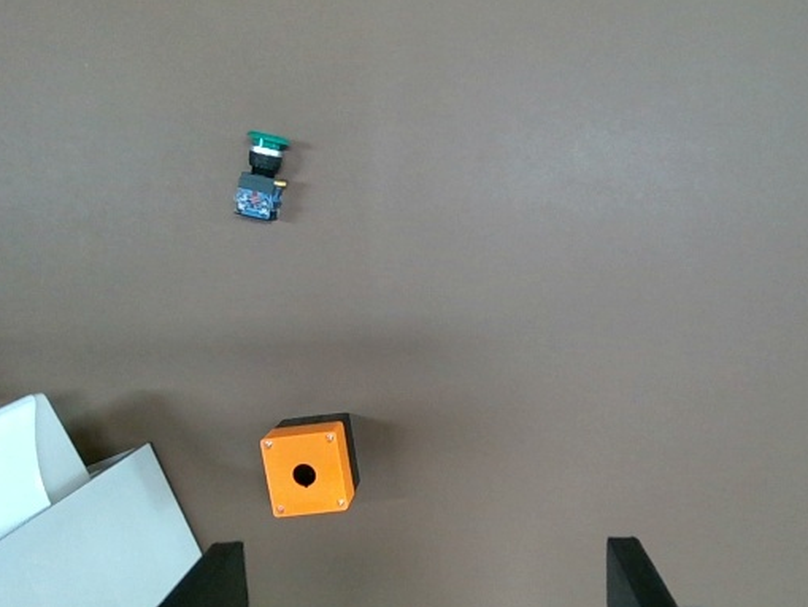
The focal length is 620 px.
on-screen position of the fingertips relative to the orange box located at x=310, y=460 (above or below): below
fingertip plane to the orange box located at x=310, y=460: 395 mm
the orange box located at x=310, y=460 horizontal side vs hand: left
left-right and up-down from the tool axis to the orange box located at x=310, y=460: 130 mm left, then 110 mm down
